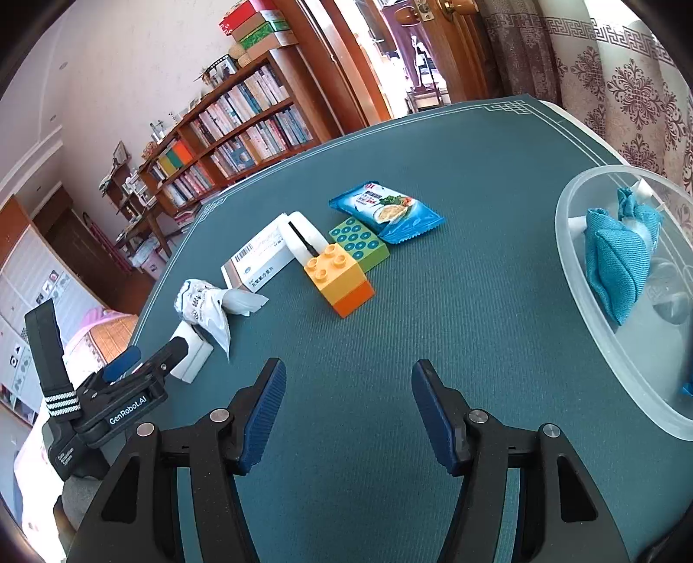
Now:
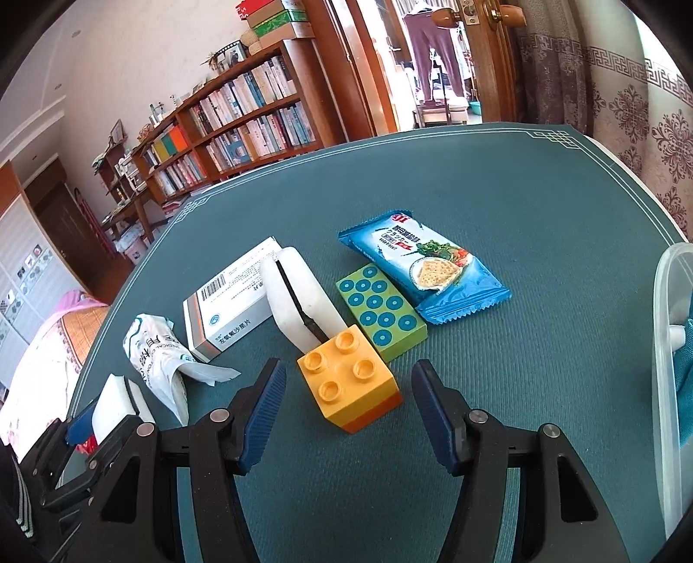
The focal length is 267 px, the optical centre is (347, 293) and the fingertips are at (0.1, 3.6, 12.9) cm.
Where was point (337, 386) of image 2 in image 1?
[325, 270]
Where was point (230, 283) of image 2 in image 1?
[256, 246]
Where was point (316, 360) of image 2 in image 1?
[314, 262]
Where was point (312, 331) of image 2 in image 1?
[312, 254]
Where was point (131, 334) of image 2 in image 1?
[182, 292]
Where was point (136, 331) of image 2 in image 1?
[187, 289]
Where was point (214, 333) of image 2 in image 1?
[248, 279]
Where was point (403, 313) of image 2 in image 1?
[370, 240]
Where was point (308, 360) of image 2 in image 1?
[309, 263]
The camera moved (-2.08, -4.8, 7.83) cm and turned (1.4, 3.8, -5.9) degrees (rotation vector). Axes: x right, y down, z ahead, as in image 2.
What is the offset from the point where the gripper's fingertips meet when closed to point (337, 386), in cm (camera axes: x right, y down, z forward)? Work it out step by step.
Same point in image 1: (325, 270)
Lens distortion: small
With the camera's turn undone = (325, 270) rotated by (-1.4, -3.8, 5.9) degrees = (309, 273)
Parallax in y = 273 - 386 = -113 px
Pixels from centre = 273 - 293 = -20 px
Depth = (focal length · move down - pixels from centre · move ahead) / parallax = (267 · (-4.8) - (-20) · 7.83) / (-113) = (-1281.6 - (-156.6)) / (-113) = -1125 / (-113) = 10.0 cm
Right of the camera ≈ -0.4 cm
Down from the camera ≈ 3.6 cm
From the fingertips = (right, down, depth) - fingertips = (-0.4, 3.6, 10.0) - (0.1, 3.6, 12.9) = (-0.5, 0.0, -2.9) cm
Would closing now pinch that exact spot? maybe
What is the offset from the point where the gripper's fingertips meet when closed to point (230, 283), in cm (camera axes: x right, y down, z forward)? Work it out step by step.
Same point in image 1: (256, 246)
Lens distortion: small
With the camera's turn undone = (256, 246) rotated by (-1.4, -3.8, 5.9) degrees = (241, 241)
Parallax in y = 241 - 283 = -42 px
Pixels from centre = 241 - 293 = -52 px
Depth = (focal length · move down - pixels from centre · move ahead) / parallax = (267 · (-4.8) - (-52) · 7.83) / (-42) = (-1281.6 - (-407.16)) / (-42) = -874.44 / (-42) = 20.8 cm
Right of the camera ≈ -9.8 cm
Down from the camera ≈ -0.9 cm
From the fingertips = (right, down, depth) - fingertips = (-9.8, -0.9, 20.8) - (0.1, 3.6, 12.9) = (-9.9, -4.5, 7.9) cm
Would closing now pinch that exact spot? no
